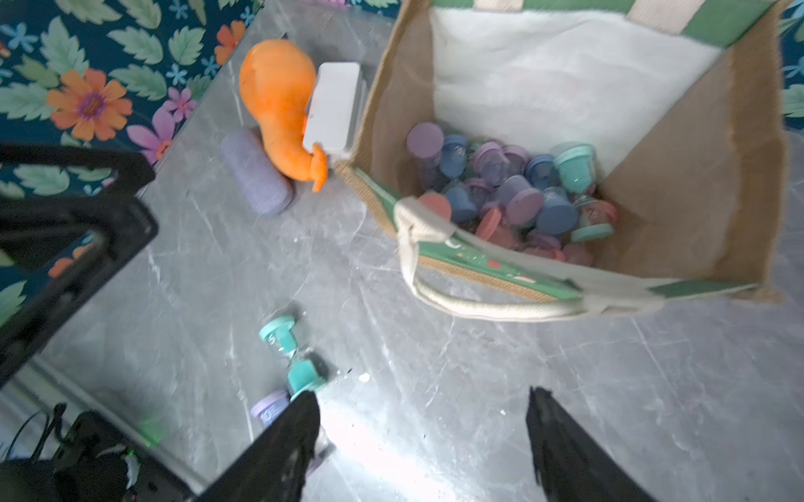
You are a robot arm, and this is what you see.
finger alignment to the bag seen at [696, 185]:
20.2 centimetres right; 3.4 centimetres up
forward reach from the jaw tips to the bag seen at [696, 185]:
14.0 centimetres
